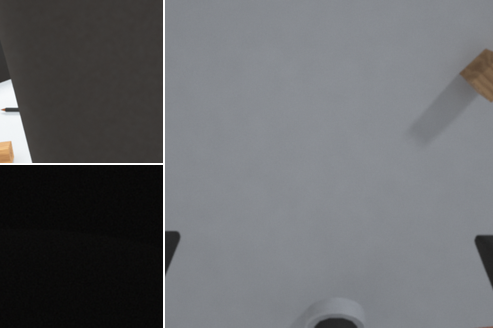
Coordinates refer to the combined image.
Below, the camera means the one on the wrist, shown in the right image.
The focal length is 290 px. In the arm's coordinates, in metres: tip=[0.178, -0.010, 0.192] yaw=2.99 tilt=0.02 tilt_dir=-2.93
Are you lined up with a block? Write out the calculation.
Block: at (489, 75)
Where the gripper would land: (324, 82)
Error right in the picture ≈ 0.127 m
Error up in the picture ≈ 0.013 m
Picture right, in the arm's axes = (cos(yaw), sin(yaw)) = (cos(2.99), sin(2.99)) = (-0.989, 0.151)
Picture up, in the arm's axes = (-sin(yaw), cos(yaw)) = (-0.151, -0.989)
Move = error right × picture right + error up × picture up = 0.127 × (-0.989, 0.151) + 0.013 × (-0.151, -0.989) = (-0.128, 0.006) m
Target = tip + move = (0.178, -0.010) + (-0.128, 0.006) = (0.050, -0.004) m
Distance to move = √((-0.128)² + 0.006²) = 0.128 m
Lined up (within 0.02 m)? 0.128 ≥ 0.02, so no
